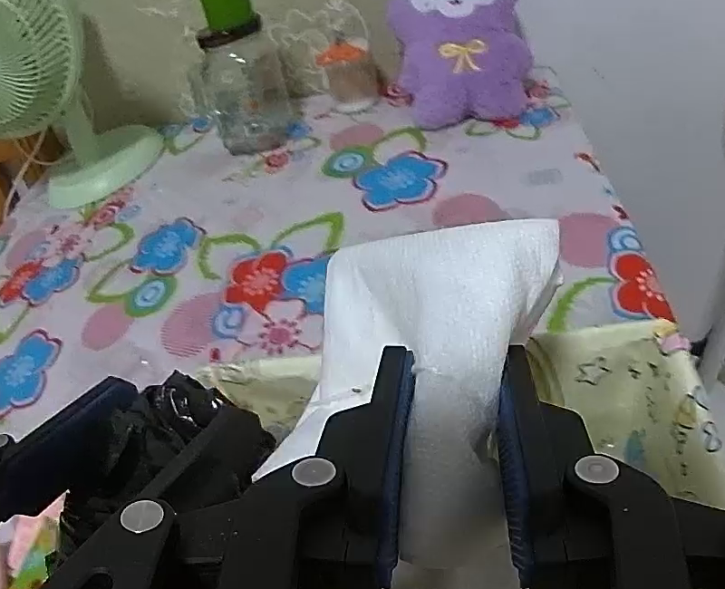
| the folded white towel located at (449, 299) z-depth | 129 millimeters |
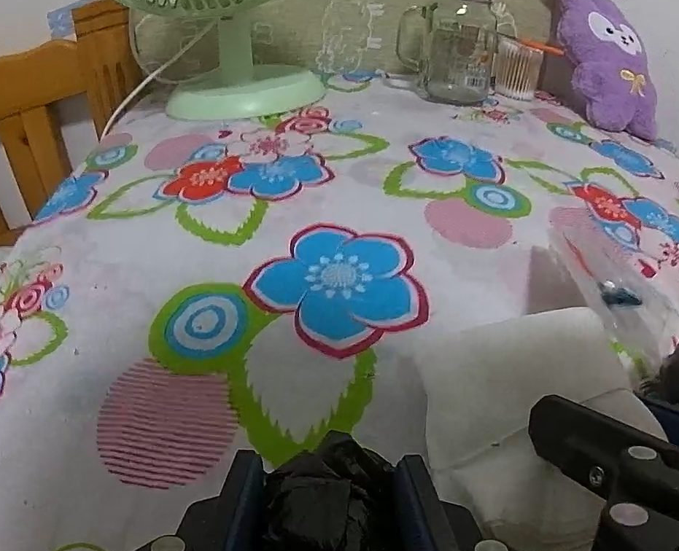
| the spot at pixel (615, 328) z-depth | 193 millimeters |
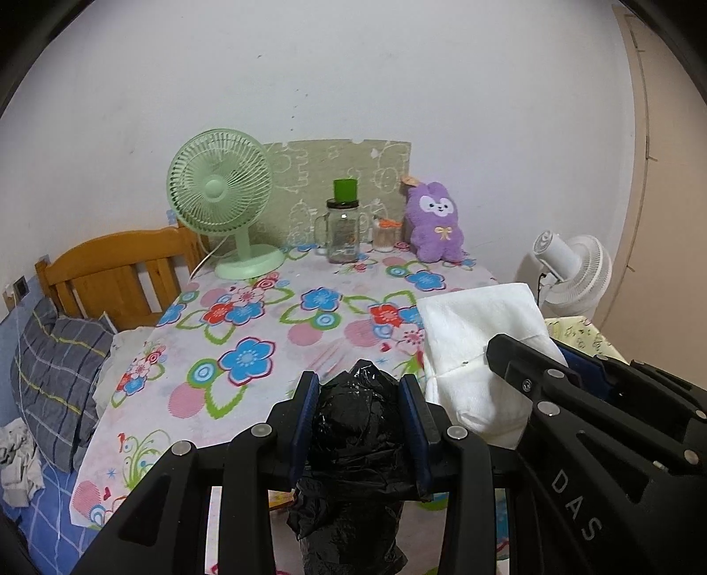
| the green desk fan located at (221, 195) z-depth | 413 millimeters |
